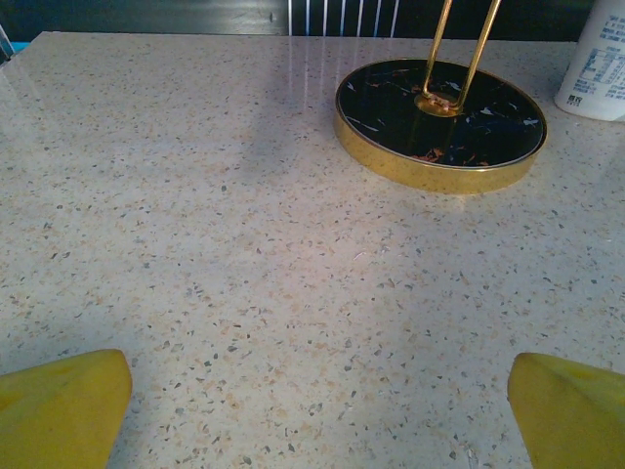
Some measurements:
In this image, the depth of pixel (382, 249) is roughly 8.5 inches.
The range from the camera to the gold-rimmed black stand seen at (439, 125) is 10.4 inches.
The range from the camera to pixel (104, 417) is 3.3 inches.
